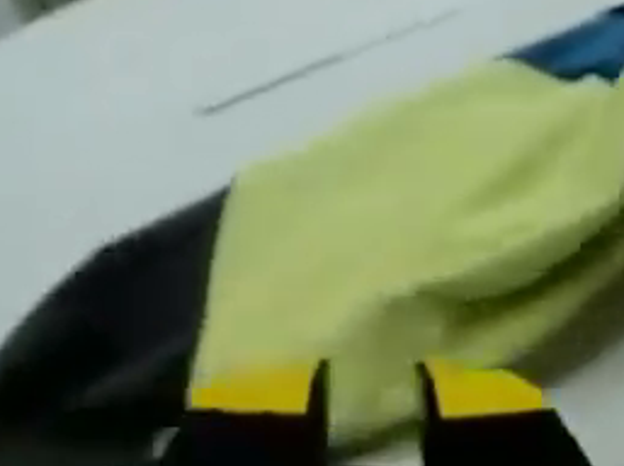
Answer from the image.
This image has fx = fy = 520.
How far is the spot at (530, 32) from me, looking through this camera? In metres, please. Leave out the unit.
0.412
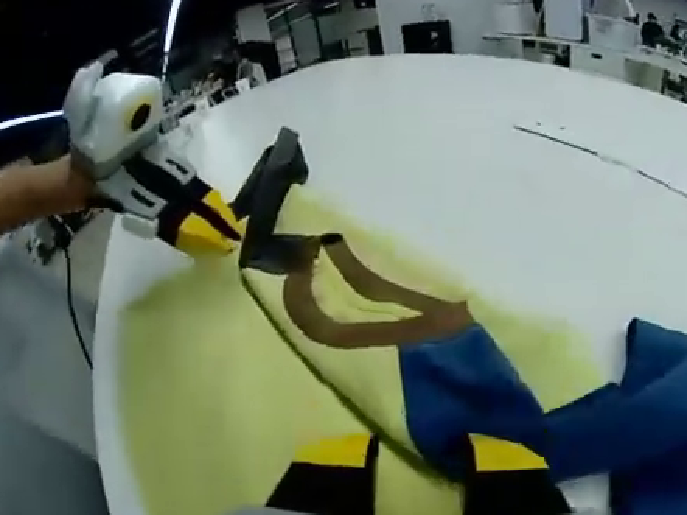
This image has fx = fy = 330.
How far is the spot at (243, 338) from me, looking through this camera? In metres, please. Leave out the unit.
0.212
